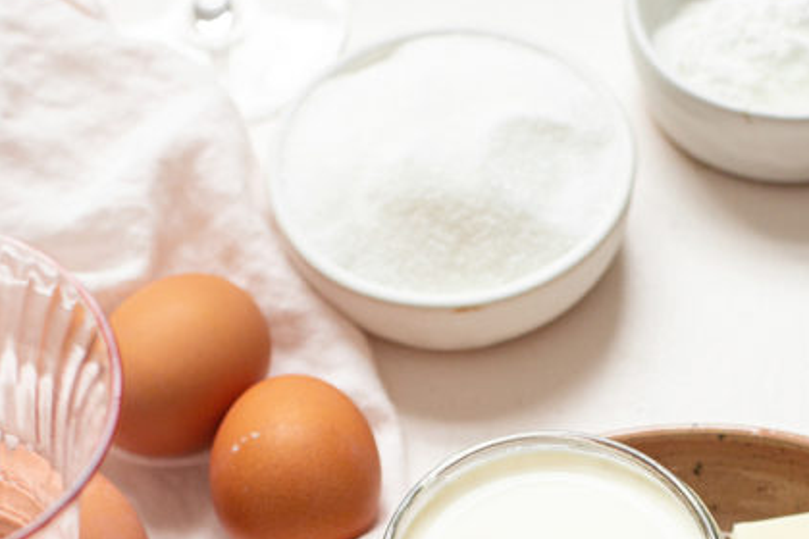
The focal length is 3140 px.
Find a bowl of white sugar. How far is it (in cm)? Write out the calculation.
Position in the image: (451, 187)
Edge pixels: (272, 195), (630, 176)
Span in pixels = √((630 - 272)² + (195 - 176)²) = 359 px
Physical span ≈ 10.6 cm
Depth = focal length × physical span / span in pixels = 3140 × 10.6 / 359 = 92.7 cm
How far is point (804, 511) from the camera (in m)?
0.893
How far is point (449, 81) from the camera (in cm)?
94.8
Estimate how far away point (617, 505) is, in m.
0.826
